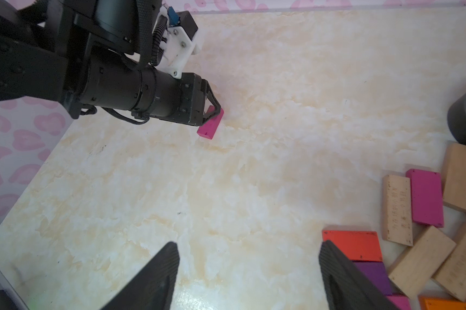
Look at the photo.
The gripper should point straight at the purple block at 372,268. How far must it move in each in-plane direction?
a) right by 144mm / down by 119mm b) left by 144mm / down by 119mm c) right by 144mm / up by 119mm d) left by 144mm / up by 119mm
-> a
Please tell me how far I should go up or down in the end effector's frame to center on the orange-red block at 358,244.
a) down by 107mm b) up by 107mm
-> a
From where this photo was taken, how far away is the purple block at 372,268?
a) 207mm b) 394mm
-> a
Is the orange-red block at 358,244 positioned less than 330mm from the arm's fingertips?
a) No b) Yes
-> b
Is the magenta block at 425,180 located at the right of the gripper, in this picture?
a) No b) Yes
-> b
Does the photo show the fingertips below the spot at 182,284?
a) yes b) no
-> b
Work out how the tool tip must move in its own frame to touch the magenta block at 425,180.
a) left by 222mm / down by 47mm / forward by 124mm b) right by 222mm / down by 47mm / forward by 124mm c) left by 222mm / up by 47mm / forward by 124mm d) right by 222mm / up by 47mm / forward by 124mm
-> b
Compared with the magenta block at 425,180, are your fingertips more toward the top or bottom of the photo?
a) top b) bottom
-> b
